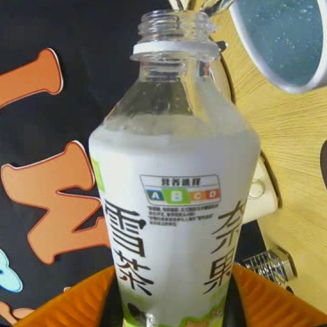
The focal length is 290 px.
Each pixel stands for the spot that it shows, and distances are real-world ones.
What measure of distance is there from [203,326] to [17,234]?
0.858 metres

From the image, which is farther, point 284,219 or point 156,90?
point 284,219

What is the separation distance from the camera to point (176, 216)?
0.276ft

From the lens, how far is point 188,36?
0.086 meters

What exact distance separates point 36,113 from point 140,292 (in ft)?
2.516

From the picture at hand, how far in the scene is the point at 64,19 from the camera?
0.716m

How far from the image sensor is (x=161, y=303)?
0.336ft

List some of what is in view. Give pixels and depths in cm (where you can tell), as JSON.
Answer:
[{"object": "metal clamp", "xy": [270, 264], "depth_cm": 52.3}, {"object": "white bracket", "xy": [262, 190], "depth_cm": 44.7}, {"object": "clear plastic bottle", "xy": [173, 186]}]

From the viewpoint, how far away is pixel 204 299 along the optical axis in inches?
4.09

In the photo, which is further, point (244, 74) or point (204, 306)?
point (244, 74)

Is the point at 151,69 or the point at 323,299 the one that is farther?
the point at 323,299

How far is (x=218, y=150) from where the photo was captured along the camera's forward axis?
0.079m

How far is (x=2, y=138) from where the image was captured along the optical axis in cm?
76.7

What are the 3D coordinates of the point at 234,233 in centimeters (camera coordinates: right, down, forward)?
(2.5, 2.9, 9.8)

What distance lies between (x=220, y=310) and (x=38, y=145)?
2.485 feet

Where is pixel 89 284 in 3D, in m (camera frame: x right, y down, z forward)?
(-0.035, 0.066, 0.125)

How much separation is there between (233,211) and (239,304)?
53mm

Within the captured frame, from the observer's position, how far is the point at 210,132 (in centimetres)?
8.0
